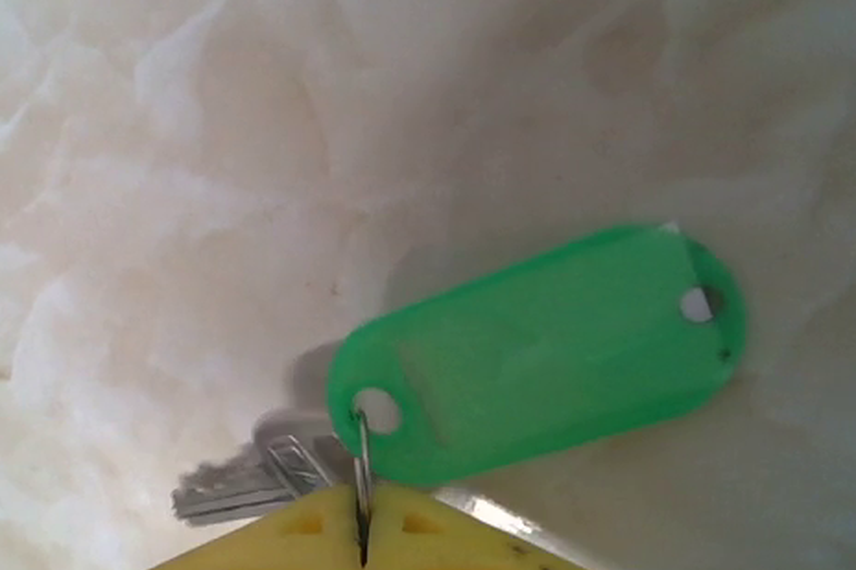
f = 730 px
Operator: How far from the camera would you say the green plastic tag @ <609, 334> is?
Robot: Depth: 8.0 centimeters.
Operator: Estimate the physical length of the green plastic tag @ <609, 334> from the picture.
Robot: I'd guess 5.4 centimeters.
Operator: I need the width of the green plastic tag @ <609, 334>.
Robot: Probably around 2.3 centimeters.
